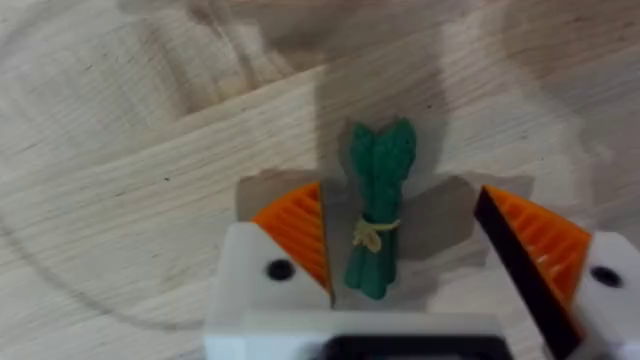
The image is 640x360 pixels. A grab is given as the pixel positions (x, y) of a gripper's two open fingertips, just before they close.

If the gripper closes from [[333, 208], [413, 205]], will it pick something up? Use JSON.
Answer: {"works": true}

